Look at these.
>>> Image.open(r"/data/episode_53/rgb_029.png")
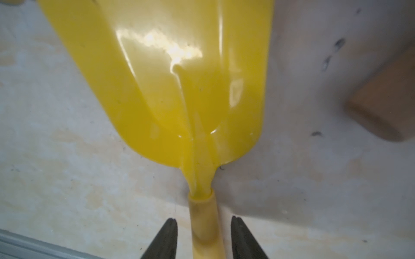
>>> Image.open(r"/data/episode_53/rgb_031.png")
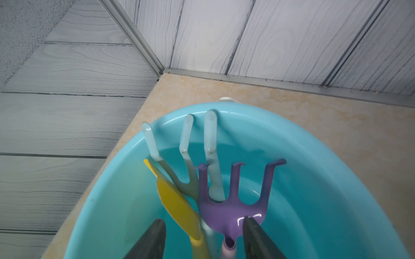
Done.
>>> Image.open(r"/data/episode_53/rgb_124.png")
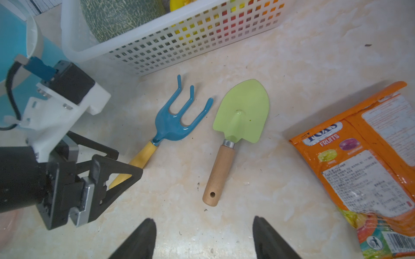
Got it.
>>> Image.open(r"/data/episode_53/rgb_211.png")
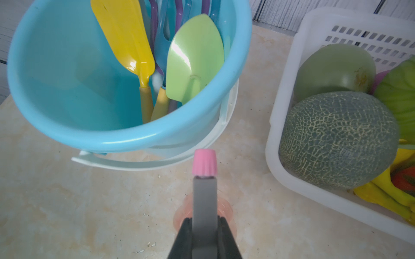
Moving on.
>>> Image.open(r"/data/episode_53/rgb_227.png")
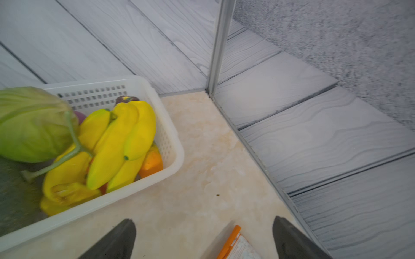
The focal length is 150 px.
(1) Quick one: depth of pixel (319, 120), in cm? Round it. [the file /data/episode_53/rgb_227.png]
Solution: 30
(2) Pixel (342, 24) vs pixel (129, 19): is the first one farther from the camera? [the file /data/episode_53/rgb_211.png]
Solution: yes
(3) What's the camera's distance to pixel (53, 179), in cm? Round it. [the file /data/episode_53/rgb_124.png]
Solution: 13
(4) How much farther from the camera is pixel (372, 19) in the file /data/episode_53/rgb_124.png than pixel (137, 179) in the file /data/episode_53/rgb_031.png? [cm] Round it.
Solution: 5
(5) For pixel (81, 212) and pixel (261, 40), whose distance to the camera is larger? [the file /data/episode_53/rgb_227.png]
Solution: pixel (261, 40)
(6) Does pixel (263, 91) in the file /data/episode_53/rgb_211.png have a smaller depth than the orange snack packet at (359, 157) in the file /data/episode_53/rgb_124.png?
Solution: no
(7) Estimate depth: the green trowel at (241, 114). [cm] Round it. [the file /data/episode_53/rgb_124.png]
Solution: 21
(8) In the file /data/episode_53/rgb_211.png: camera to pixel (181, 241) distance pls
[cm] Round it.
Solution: 6
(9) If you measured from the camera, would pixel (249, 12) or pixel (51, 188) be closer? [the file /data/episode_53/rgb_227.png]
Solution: pixel (51, 188)
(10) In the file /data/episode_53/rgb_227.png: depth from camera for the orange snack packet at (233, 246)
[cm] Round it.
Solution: 24
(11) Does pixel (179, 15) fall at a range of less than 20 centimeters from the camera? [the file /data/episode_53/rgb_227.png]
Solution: no
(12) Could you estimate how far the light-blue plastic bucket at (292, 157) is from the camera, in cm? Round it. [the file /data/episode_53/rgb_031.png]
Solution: 11
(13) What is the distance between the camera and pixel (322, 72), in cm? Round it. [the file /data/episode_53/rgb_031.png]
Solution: 27
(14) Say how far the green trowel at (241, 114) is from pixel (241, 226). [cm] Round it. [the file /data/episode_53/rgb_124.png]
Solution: 14
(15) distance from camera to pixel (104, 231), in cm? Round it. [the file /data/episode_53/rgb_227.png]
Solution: 24
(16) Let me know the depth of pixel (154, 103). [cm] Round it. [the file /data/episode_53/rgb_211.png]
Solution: 18
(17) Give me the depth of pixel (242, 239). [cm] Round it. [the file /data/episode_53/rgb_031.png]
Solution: 14
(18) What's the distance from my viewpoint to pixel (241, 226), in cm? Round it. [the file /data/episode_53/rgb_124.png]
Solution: 20
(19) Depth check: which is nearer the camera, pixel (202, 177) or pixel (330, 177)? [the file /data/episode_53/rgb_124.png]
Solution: pixel (330, 177)
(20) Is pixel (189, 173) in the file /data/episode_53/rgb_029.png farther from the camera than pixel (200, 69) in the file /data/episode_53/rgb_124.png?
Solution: no
